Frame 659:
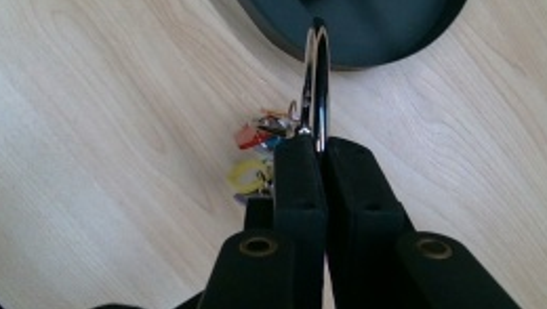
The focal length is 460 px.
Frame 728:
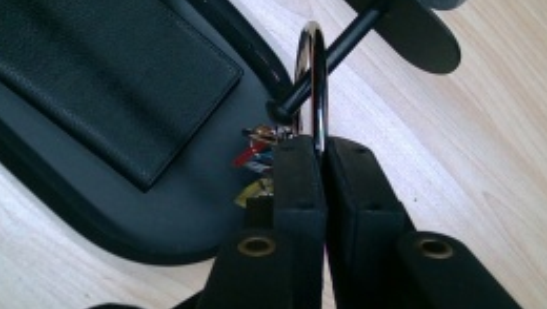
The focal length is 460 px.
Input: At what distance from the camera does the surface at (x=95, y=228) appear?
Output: The depth is 11.2in.
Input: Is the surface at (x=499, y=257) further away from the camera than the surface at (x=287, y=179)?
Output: Yes
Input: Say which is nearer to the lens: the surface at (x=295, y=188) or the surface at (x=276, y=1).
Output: The surface at (x=295, y=188) is closer to the camera.
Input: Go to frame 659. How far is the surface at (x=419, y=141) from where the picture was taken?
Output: 12.3in, roughly.
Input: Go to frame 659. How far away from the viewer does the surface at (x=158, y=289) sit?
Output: Roughly 11.5in.
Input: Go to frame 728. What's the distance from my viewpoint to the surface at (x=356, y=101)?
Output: Around 12.2in.
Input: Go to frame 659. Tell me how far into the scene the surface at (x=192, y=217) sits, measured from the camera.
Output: 11.5in, roughly.
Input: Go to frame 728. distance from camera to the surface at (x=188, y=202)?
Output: Somewhere near 11.5in.
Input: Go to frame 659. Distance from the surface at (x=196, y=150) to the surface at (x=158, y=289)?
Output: Estimated: 3.6in.
